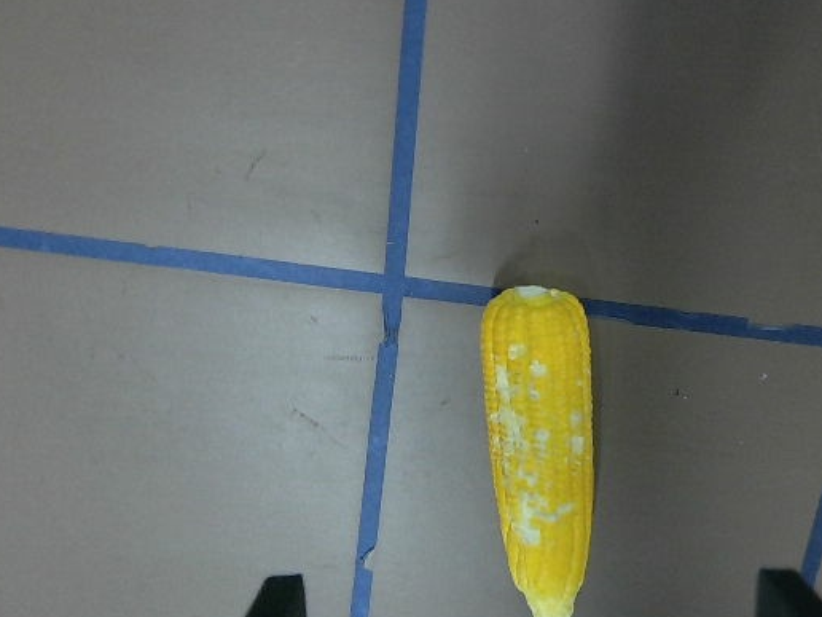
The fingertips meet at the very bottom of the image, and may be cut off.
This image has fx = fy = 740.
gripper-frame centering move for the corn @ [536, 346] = 1.6cm to the right, 3.0cm up.
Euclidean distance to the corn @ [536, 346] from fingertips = 16.5cm.
